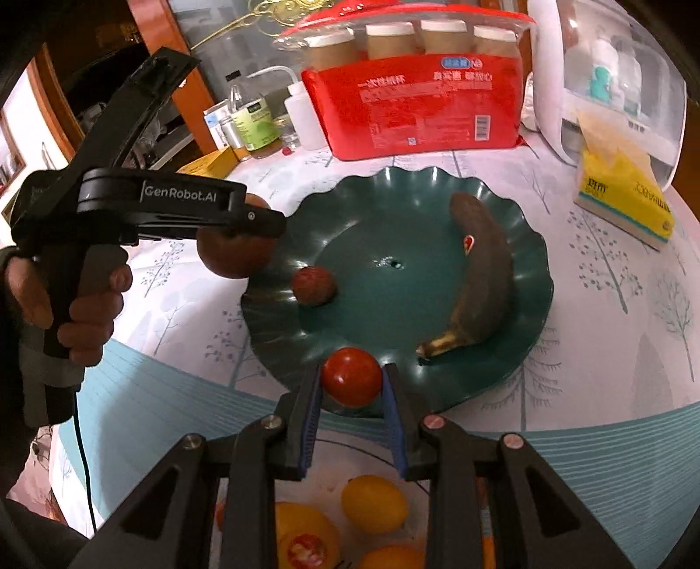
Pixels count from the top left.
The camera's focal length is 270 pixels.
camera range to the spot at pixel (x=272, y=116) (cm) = 42.2
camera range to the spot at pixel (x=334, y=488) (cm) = 13.3
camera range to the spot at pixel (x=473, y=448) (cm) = 6.6
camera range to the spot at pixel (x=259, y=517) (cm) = 3.9
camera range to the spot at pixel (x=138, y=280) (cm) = 34.0
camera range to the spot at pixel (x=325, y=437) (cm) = 15.4
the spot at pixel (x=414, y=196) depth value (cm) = 25.0
